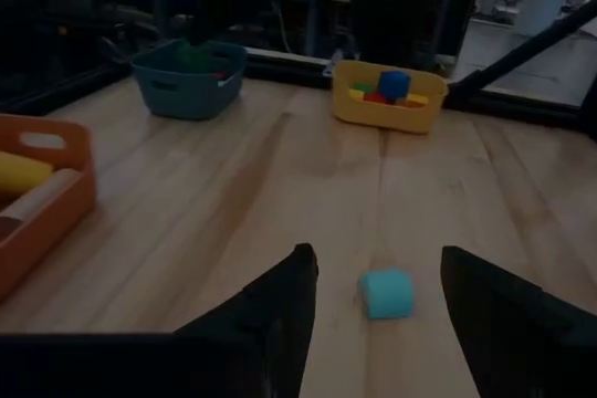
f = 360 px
### Q: lateral offset of the yellow block at x=23, y=173 from the end effector's fingertips. (in cm)
left by 25.4

### Move the end effector until it points at the small light blue block at x=387, y=285 — how far in each direction, sideways and vertical? (in cm)
right by 1.3 / down by 7.7

### In the approach direction, what's the distance between the fingertips and the small light blue block at x=387, y=285? (in cm)
10.8

### Still short of the yellow block at x=23, y=173 after the jaws advance 7 cm straight ahead?
Yes

